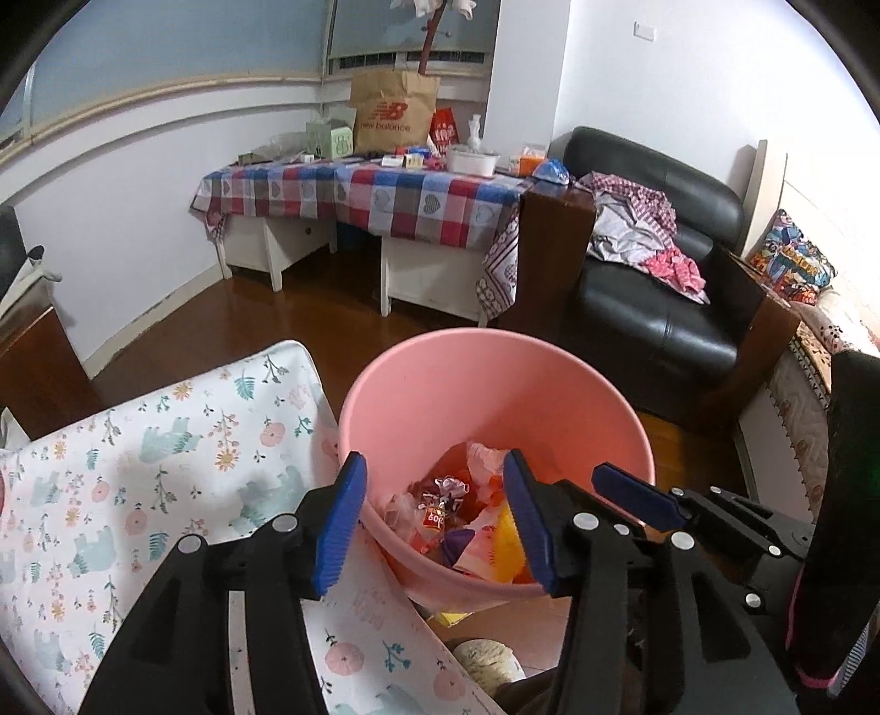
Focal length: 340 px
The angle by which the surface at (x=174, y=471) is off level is 0 degrees.
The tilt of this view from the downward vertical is 47 degrees.
